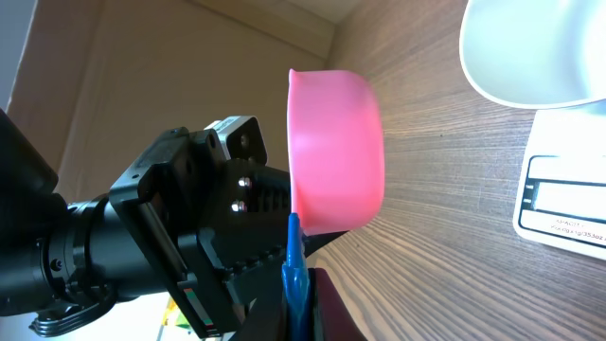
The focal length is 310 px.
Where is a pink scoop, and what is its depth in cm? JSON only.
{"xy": [335, 132], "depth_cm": 10.9}
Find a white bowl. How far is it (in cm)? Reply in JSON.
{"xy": [533, 43], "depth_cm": 21.4}
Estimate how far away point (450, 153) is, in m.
0.34
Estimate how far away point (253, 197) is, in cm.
16.1
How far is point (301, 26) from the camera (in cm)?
86.7
